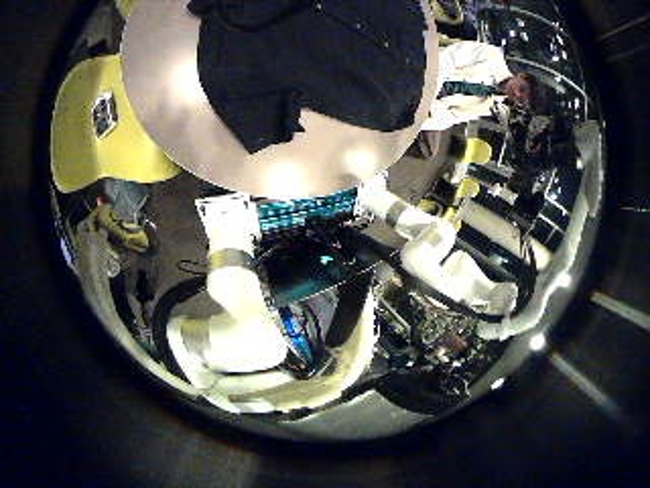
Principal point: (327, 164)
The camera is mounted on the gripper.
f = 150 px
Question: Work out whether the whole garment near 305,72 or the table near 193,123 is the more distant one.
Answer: The whole garment.

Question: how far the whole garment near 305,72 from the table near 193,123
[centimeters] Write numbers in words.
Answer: Twenty-one centimetres.

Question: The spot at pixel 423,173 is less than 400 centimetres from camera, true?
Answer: Yes.

